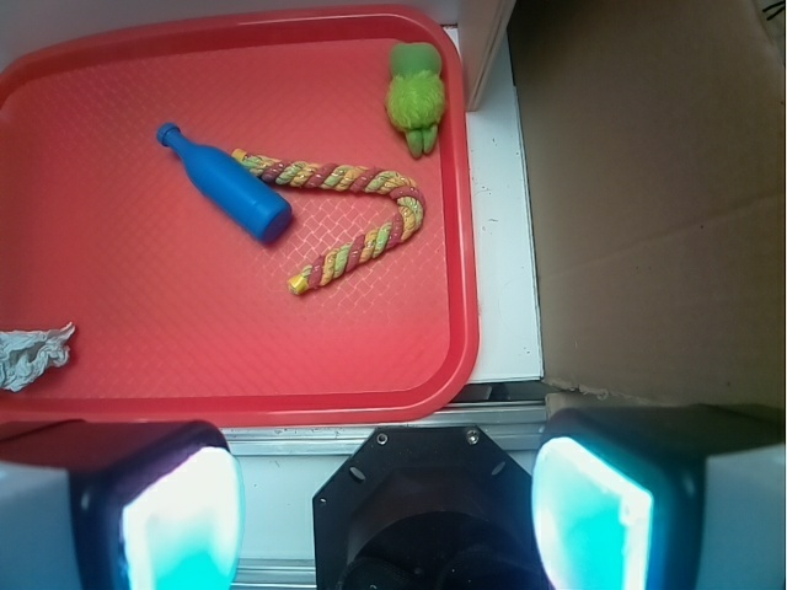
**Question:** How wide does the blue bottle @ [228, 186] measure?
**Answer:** About 0.031 meters.

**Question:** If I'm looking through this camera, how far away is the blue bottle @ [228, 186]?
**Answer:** About 0.269 meters.

